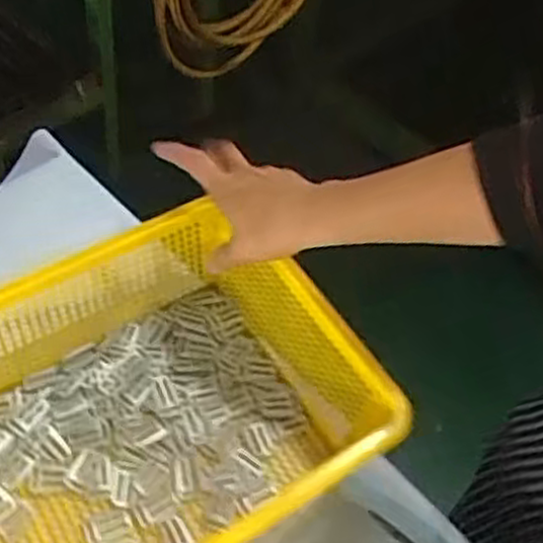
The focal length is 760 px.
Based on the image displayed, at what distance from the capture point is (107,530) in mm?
560

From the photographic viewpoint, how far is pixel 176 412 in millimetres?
610

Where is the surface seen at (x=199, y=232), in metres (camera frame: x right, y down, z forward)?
(-0.061, -0.033, 0.627)

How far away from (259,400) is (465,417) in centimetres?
83.1

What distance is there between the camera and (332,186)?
1.735ft

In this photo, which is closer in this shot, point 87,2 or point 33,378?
point 33,378

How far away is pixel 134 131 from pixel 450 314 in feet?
2.725

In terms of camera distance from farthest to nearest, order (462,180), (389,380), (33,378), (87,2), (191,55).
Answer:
1. (191,55)
2. (87,2)
3. (33,378)
4. (389,380)
5. (462,180)

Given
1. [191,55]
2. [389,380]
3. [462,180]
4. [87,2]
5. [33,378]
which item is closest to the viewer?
[462,180]

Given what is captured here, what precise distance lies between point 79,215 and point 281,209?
0.284 m

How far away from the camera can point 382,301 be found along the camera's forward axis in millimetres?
1371

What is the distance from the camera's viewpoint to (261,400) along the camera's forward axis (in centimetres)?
62.7

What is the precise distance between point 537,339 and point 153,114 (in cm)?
95.8

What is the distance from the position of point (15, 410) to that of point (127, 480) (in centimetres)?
10.4

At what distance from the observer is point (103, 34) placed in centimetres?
132.8

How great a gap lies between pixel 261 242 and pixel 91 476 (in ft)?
0.716

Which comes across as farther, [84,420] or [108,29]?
[108,29]

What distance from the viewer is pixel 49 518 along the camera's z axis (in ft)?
1.844

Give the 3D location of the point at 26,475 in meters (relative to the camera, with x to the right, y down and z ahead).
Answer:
(-0.183, 0.151, 0.574)

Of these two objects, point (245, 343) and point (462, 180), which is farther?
point (245, 343)

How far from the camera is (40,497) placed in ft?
1.863

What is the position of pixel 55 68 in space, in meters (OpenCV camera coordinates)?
(-0.422, -0.396, 1.433)

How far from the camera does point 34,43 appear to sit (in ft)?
4.671
